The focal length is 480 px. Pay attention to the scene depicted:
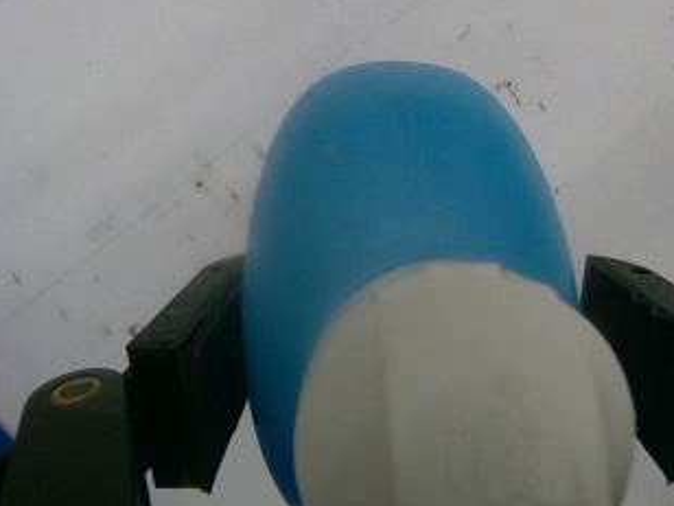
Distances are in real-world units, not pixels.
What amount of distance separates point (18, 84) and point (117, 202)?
0.067m

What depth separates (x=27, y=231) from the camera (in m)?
0.229

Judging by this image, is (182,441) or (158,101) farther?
(158,101)

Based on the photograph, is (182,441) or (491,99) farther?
(491,99)

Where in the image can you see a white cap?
[462,393]

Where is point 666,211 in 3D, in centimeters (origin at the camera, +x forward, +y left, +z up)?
(22.9, -16.8, 2.1)

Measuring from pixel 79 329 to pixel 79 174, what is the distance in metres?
0.072

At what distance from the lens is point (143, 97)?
0.224 metres

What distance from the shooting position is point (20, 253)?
0.753 feet

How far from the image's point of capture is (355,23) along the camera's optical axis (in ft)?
0.728

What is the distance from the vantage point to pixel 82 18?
22.2 cm

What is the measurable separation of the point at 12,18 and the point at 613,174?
11.42 inches

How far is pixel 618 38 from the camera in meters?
0.223

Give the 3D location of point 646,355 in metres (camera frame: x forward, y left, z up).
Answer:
(0.076, -0.053, -0.017)

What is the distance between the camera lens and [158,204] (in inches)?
8.97

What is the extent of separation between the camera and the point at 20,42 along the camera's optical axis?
0.729ft
